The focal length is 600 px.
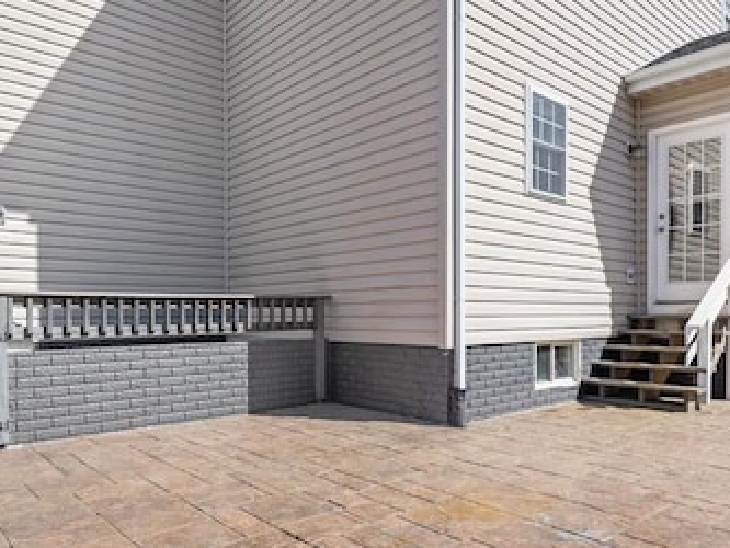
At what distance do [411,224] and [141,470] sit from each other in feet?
10.5

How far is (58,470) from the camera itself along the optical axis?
13.2 ft

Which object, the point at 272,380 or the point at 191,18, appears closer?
the point at 272,380

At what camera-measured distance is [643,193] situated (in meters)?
7.91

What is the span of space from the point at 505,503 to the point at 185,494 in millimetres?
1853

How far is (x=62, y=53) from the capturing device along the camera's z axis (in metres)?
6.98

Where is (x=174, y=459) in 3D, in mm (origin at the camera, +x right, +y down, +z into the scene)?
(-1391, 1348, 4291)

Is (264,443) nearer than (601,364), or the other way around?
(264,443)

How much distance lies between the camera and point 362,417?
5814 millimetres

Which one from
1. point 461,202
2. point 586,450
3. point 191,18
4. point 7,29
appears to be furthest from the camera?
point 191,18

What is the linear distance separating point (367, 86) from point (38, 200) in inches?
153

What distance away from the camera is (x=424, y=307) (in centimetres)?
567

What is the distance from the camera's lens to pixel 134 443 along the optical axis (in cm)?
477

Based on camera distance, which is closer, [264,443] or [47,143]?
[264,443]

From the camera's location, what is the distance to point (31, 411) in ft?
15.6

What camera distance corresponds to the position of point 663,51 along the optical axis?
871cm

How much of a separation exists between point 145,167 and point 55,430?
151 inches

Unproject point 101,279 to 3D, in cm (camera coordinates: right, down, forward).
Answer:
(-320, 7, 719)

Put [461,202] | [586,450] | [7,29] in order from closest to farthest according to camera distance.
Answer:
[586,450] < [461,202] < [7,29]

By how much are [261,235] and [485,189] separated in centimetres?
319

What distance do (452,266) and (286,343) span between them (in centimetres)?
207

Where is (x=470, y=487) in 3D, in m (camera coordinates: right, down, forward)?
(0.63, 1.30, 3.66)

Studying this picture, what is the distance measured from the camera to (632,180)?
7.96 meters
